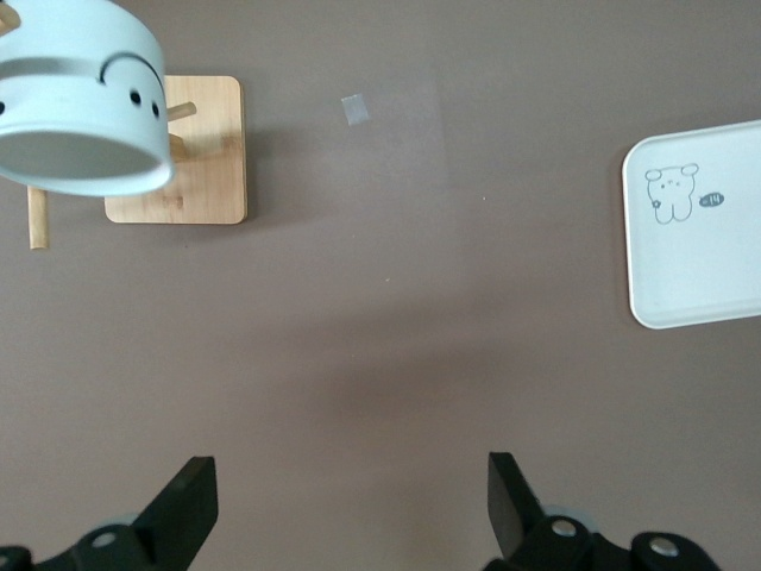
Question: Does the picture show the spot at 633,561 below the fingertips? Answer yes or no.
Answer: Yes.

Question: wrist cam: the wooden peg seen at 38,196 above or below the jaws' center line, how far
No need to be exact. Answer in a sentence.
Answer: Go 11 cm up.

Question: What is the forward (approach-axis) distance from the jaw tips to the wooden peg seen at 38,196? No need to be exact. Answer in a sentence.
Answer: That'd be 14 cm.

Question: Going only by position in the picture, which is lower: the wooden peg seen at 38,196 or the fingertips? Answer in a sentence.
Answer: The fingertips are lower in the picture.

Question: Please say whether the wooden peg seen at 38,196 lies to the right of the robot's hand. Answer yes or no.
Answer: no

